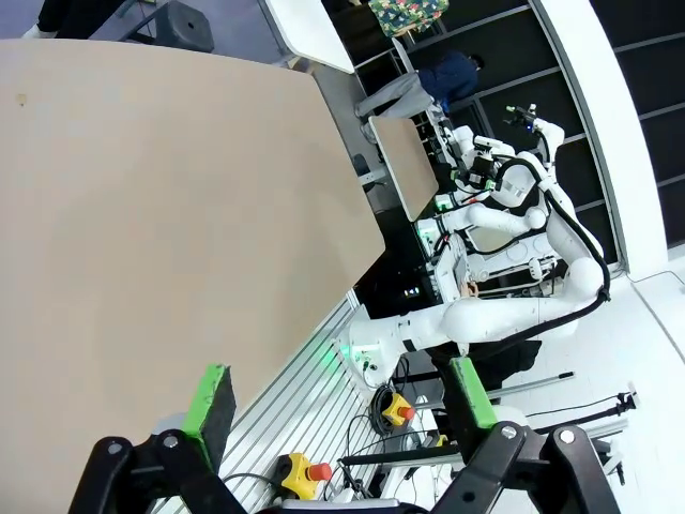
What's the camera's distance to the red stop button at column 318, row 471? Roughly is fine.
68 cm
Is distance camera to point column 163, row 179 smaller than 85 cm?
yes
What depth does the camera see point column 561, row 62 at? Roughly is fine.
355 cm
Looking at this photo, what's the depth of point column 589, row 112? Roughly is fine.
347 cm
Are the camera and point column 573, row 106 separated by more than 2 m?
yes
